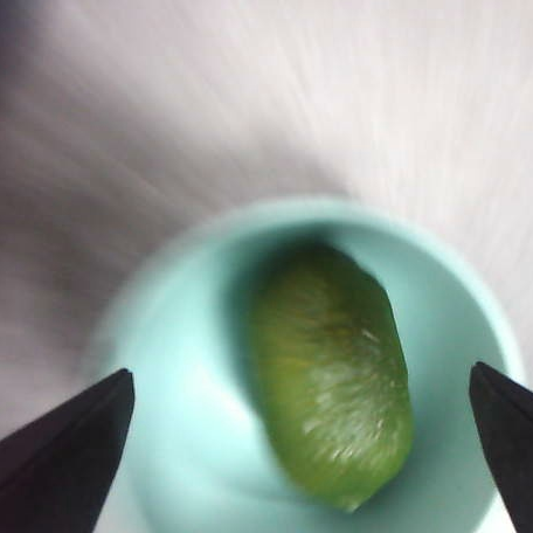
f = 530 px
Input: Can you confirm the jaws are lined up with the teal bowl located at (192, 441) to within 4 cm?
Output: no
Input: Estimate how much forward motion is left before the fingertips draw level with the teal bowl located at (192, 441).
Output: 5.2 cm in the pointing direction.
